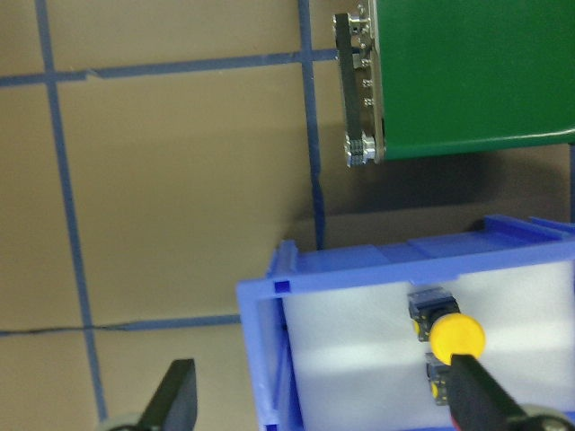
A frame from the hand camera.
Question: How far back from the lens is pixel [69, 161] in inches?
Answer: 15.7 inches or so.

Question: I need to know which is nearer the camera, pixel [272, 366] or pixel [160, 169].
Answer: Pixel [272, 366] is the nearer one.

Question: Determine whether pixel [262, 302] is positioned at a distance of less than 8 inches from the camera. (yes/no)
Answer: no

